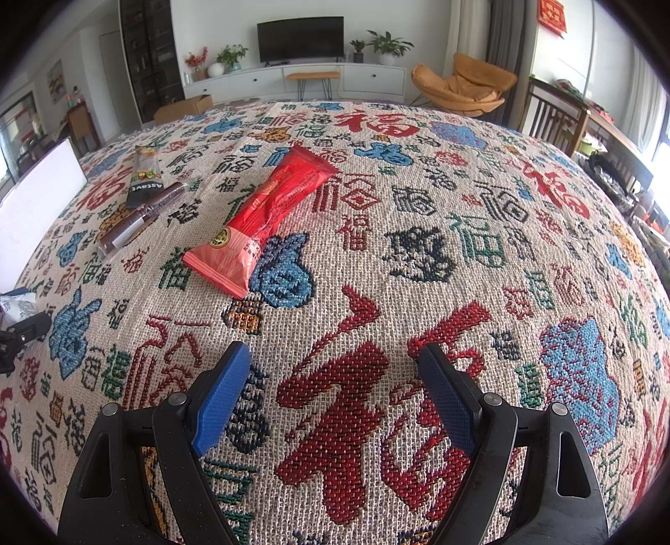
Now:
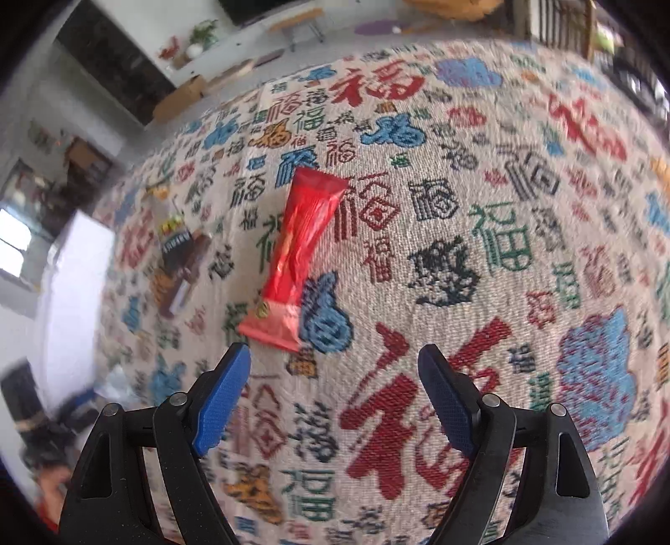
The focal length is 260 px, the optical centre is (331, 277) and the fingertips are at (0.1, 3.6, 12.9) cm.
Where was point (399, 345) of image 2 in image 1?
[368, 311]
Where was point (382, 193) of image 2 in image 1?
[367, 187]
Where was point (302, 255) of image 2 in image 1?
[281, 202]
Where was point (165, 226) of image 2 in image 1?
[141, 174]
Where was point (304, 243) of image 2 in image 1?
[286, 193]
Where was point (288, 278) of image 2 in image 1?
[260, 214]
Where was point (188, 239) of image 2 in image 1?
[159, 187]
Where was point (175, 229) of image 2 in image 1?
[150, 178]
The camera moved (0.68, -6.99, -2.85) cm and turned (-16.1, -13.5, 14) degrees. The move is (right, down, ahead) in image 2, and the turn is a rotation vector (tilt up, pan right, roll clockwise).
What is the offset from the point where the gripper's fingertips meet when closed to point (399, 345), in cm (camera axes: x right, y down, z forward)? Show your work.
Match in image 1: (368, 311)
Lens distortion: small
Corrected for the turn = (368, 311) rotated by (16.1, 13.5, -14) degrees = (433, 219)
Disparity in y = 219 - 345 = -126 px
Pixels from centre = 219 - 277 = -58 px
Depth = (focal length · move down - pixels from centre · move ahead) / disparity = (260 · (-6.99) - (-58) · (-2.85)) / (-126) = (-1817.4 - 165.3) / (-126) = -1982.7 / (-126) = 15.7 cm
Right of the camera ≈ 4.3 cm
Down from the camera ≈ 4.3 cm
From the fingertips = (right, down, depth) - fingertips = (4.3, 4.3, 15.7) - (0.1, 3.6, 12.9) = (4.2, 0.7, 2.8) cm
Between the fingers? no
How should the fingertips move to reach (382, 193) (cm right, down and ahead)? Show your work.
Match in image 1: (367, 187)
Lens distortion: small
Corrected for the turn = (367, 187) rotated by (16.1, 13.5, -14) degrees = (405, 69)
Disparity in y = 69 - 193 = -124 px
Pixels from centre = 69 - 277 = -208 px
Depth = (focal length · move down - pixels from centre · move ahead) / disparity = (260 · (-6.99) - (-208) · (-2.85)) / (-124) = (-1817.4 - 592.8) / (-124) = -2410.2 / (-124) = 19.4 cm
Right of the camera ≈ 4.0 cm
Down from the camera ≈ -6.6 cm
From the fingertips = (right, down, depth) - fingertips = (4.0, -6.6, 19.4) - (0.1, 3.6, 12.9) = (3.9, -10.2, 6.5) cm
Between the fingers? no
